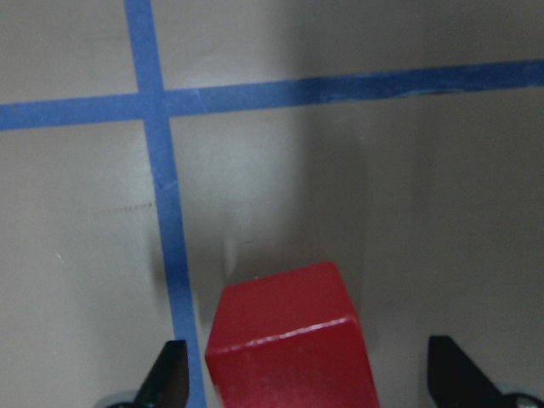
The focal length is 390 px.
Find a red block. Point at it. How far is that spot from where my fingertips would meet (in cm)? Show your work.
Where the fingertips would meet: pixel (304, 346), depth ≈ 16.0 cm
Red block: pixel (286, 348), depth ≈ 12.5 cm
Ahead = object depth - fingertip depth = 12.5 - 16.0 = -3.5 cm
Right of the fingertips ≈ -0.9 cm
Down from the fingertips ≈ -1.2 cm
Total distance = √(ahead² + right² + down²) = √((-3.5)² + (-0.9)² + (-1.2)²) = 3.8 cm
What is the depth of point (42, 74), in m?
0.15
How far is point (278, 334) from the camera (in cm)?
12.6
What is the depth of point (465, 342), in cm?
17.5
